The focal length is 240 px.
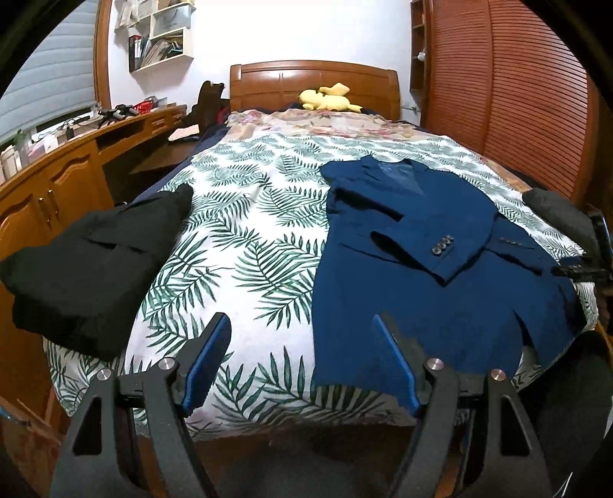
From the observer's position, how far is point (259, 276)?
0.261 metres

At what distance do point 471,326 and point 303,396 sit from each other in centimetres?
18.2

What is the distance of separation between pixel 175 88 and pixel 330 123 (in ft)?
4.239

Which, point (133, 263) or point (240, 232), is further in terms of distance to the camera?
point (240, 232)

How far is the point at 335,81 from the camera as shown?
4.562 feet

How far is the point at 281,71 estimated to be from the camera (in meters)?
1.331

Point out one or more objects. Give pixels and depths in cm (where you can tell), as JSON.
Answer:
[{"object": "bed", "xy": [249, 230], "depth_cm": 35.4}, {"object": "black garment", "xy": [88, 264]}, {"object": "headboard", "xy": [314, 82], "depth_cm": 139.1}, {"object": "blue jacket", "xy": [422, 268], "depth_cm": 25.7}]

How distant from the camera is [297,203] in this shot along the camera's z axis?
418mm

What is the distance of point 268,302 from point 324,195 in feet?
0.945

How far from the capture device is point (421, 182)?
1.701ft

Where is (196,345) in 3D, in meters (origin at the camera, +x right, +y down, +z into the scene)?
(-0.041, 0.034, 0.083)

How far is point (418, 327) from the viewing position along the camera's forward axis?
7.68 inches

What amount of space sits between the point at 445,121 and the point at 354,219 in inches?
56.58

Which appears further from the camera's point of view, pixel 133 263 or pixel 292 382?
pixel 133 263

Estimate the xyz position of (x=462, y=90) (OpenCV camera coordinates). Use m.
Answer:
(0.951, -1.000, 0.878)

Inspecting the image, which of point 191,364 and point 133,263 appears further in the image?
point 133,263

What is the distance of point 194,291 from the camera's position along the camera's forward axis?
0.232 metres

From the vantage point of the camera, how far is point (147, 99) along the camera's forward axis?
1228 millimetres
